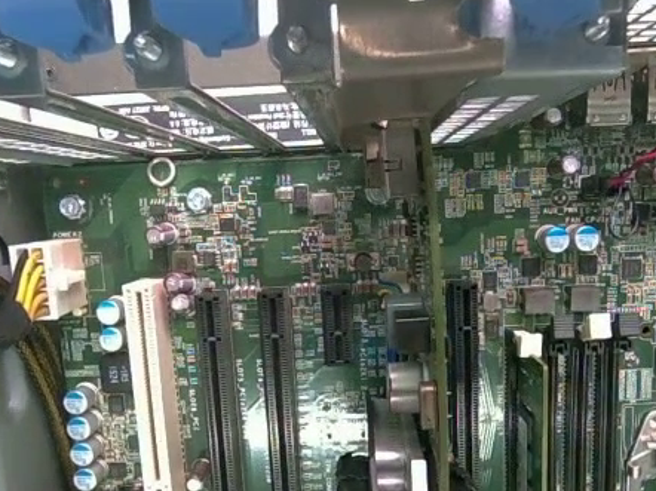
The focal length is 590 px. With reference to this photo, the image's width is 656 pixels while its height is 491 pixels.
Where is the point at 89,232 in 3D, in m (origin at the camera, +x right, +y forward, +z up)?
(-0.077, 0.196, 0.004)

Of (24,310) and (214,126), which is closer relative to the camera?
(214,126)

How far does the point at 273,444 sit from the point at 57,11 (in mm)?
157

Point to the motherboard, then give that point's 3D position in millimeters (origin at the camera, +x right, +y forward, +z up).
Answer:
(288, 239), at (-13, 192, 2)

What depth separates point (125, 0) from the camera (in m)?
0.08

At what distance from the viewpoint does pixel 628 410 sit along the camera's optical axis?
0.19 metres

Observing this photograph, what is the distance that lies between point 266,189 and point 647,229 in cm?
12.5

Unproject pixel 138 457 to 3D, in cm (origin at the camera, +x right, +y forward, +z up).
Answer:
(-6.5, 20.1, -7.4)

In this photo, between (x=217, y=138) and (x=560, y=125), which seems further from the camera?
(x=560, y=125)

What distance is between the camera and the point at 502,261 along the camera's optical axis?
0.619 ft

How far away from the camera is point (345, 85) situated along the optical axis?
8.6cm

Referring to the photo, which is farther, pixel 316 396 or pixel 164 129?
pixel 316 396

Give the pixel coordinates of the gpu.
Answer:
[429,358]

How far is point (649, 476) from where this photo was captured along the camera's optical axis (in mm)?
189

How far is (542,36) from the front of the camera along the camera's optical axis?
0.08m

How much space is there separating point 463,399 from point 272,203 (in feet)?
0.29

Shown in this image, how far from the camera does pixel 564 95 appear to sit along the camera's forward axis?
0.315 feet

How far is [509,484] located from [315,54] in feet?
0.54

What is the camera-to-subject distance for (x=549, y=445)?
0.19m
